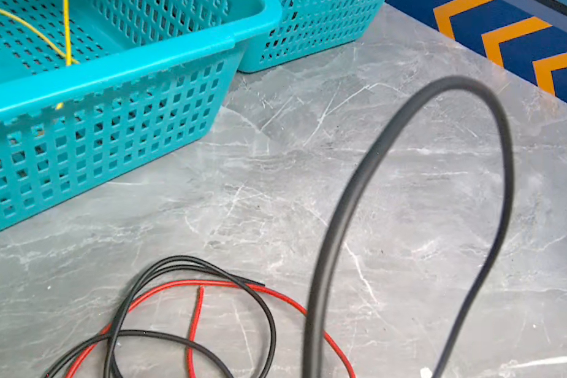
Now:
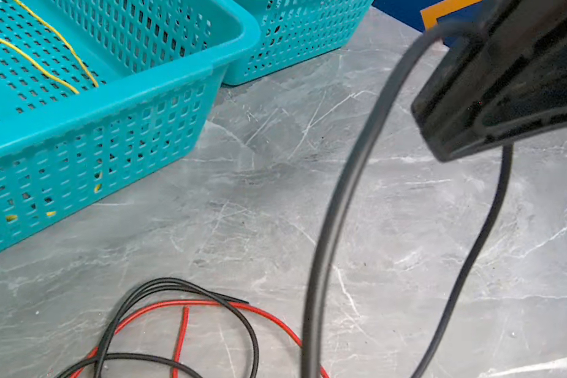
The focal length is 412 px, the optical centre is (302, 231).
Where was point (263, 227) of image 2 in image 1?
[278, 211]
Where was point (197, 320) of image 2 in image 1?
[212, 301]
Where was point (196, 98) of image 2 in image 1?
[215, 76]
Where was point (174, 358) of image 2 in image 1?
[189, 338]
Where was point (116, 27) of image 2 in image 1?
[132, 10]
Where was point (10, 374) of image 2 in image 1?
[21, 348]
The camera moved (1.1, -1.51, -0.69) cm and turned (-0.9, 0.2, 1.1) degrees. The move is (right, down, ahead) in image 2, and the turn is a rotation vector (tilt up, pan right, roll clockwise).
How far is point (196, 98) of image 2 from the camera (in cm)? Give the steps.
Match in image 1: (215, 76)
Lens distortion: small, but non-square pixels can throw off triangulation
Estimated depth ≈ 27.7 cm
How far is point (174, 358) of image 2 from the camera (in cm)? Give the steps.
Match in image 1: (189, 338)
Lens distortion: small, but non-square pixels can throw off triangulation
Estimated depth ≈ 23.9 cm
